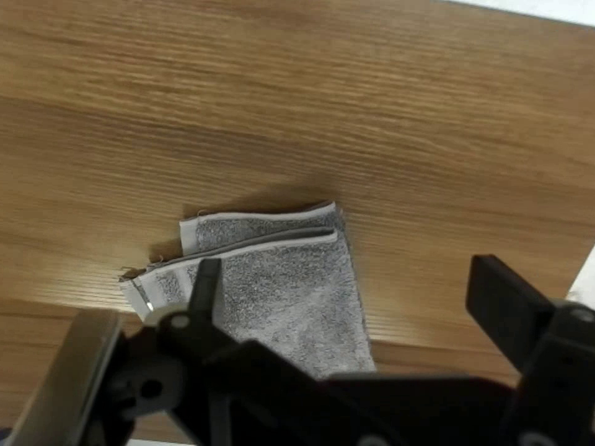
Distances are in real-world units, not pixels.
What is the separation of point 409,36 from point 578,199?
20.1cm

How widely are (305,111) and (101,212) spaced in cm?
18.6

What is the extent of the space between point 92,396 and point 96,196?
308 mm

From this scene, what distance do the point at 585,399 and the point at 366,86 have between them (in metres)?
0.281

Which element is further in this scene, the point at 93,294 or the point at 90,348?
the point at 93,294

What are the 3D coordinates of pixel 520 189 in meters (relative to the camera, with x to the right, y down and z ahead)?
(0.180, -0.027, 0.380)

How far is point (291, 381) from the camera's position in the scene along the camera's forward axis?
0.087m

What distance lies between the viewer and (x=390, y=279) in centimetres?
41.5

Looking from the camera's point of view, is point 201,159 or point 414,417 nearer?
point 414,417

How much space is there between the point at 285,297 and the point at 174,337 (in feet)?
0.987

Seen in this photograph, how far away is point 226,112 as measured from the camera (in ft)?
1.106

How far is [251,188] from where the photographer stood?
0.367 meters

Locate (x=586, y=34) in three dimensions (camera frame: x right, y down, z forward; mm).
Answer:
(200, -131, 328)

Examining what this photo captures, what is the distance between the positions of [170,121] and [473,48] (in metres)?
0.224

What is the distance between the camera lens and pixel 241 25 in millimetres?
310

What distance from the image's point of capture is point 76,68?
1.036ft

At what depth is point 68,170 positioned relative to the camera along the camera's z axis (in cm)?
35.1

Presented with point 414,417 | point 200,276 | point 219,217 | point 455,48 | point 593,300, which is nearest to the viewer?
point 414,417

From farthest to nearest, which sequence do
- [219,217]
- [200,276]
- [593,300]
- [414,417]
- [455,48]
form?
[593,300], [219,217], [455,48], [200,276], [414,417]

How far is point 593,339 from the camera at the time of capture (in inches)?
4.45

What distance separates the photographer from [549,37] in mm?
327

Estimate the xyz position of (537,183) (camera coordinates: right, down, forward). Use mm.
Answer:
(193, -32, 379)

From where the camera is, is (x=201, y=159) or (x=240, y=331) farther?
(x=240, y=331)
